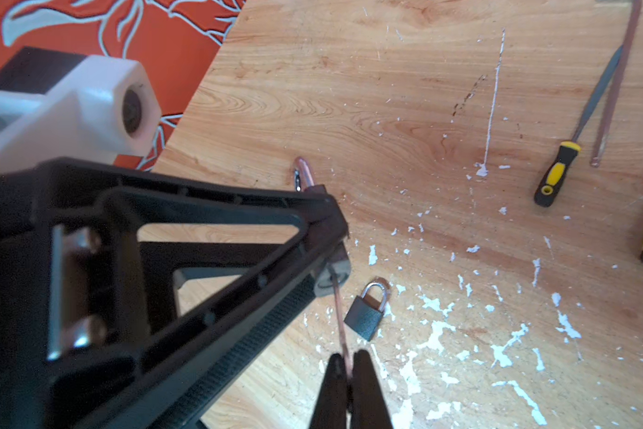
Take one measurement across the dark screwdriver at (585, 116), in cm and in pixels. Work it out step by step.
Physical span ≈ 17.5 cm
Opposite edges: (539, 205), (622, 48)
Span in pixels = √((622 − 539)² + (205 − 48)²) = 178 px
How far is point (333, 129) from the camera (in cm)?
43.4
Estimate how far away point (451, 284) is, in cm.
29.7
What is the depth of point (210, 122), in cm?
56.6
